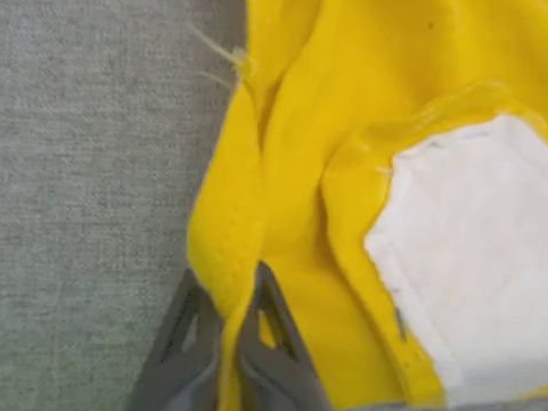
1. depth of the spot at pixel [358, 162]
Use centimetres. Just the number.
12.4
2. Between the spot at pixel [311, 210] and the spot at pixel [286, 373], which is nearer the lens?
spot at pixel [286, 373]
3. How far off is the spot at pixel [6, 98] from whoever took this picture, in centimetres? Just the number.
11.9
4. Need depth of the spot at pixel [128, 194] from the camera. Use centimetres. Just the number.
11.9
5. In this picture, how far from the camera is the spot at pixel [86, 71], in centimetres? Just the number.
12.6
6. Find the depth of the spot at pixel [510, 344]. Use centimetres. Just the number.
11.3
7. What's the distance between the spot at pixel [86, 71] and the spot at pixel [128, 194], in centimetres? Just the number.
3.2
